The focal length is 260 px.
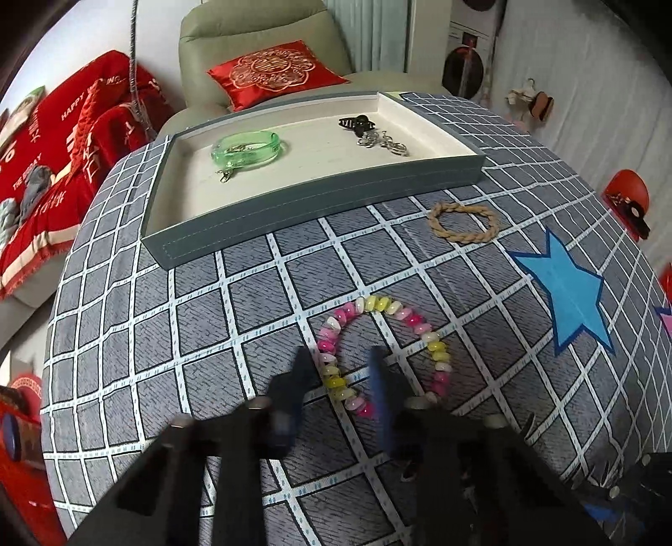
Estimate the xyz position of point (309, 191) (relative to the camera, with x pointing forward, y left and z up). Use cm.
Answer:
(16.2, 1.9, 6.3)

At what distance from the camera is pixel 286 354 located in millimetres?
131

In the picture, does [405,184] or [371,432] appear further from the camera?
[405,184]

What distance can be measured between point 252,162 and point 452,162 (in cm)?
18.4

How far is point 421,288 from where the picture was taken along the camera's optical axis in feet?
0.500

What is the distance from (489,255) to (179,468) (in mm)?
209

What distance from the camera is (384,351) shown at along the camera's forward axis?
132mm

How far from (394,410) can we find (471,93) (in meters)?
2.318

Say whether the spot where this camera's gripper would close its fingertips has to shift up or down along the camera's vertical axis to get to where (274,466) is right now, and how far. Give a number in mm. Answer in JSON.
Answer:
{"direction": "down", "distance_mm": 50}

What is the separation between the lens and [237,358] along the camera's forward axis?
129 mm

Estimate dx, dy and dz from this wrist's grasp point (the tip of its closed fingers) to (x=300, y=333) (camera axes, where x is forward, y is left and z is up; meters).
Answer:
(0.008, 0.021, 0.010)

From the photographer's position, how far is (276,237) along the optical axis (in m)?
0.177

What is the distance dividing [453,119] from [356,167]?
0.265 m

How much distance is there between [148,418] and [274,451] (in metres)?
0.103

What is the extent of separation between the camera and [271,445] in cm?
6.6

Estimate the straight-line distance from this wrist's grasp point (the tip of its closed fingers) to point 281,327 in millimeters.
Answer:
35

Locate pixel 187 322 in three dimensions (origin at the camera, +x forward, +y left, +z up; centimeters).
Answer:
(14.0, 9.4, -2.2)

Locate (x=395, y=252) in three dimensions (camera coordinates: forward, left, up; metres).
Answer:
(0.168, -0.038, 0.023)

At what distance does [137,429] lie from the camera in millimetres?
101

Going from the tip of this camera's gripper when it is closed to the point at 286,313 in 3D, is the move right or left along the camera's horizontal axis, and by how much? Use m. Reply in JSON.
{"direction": "left", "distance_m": 0.029}

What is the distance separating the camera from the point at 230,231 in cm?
16.2

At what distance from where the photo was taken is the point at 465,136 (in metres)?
0.295

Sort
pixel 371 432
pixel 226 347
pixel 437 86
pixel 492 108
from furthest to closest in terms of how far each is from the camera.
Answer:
pixel 492 108 > pixel 437 86 > pixel 226 347 > pixel 371 432

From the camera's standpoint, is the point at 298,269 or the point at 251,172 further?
the point at 251,172

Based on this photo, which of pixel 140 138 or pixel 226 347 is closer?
pixel 226 347

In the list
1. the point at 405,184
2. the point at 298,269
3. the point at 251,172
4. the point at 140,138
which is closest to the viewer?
the point at 298,269

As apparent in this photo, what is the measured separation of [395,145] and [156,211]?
237 mm
